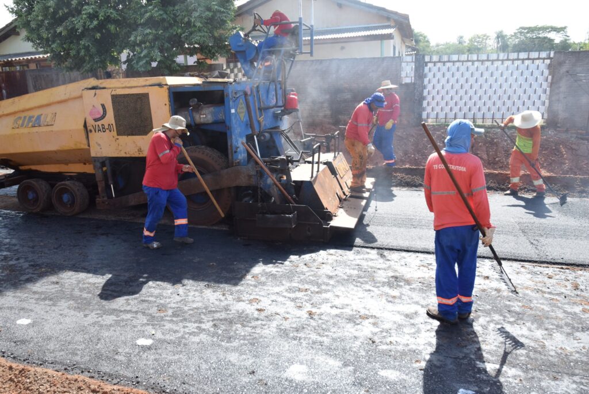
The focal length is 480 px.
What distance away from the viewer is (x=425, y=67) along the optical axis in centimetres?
1177

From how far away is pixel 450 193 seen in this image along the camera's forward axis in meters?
3.74

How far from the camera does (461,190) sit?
3629mm

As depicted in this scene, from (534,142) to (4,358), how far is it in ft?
24.6

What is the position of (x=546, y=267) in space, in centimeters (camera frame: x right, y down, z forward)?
(259, 73, 490)

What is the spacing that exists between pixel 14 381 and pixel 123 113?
402 cm

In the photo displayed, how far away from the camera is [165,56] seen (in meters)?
11.7

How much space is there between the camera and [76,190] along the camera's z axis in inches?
274

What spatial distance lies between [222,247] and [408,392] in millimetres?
3155

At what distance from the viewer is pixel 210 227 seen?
643 centimetres

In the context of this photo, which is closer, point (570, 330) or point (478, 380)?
point (478, 380)

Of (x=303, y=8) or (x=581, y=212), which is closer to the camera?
(x=581, y=212)

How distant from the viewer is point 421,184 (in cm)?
849

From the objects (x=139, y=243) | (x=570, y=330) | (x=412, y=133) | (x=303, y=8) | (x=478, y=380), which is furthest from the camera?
(x=303, y=8)

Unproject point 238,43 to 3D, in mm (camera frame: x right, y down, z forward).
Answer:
(-826, -2263, 7008)

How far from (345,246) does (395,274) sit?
91 centimetres

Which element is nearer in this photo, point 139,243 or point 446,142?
point 446,142

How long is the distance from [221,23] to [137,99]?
615 cm

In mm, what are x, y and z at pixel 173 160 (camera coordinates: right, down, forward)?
(-1425, -433, 5598)

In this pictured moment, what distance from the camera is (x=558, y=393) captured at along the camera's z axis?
293cm

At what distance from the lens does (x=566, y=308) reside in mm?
4031

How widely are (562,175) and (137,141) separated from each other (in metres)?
7.26

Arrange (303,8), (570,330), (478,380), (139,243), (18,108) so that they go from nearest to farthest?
(478,380), (570,330), (139,243), (18,108), (303,8)
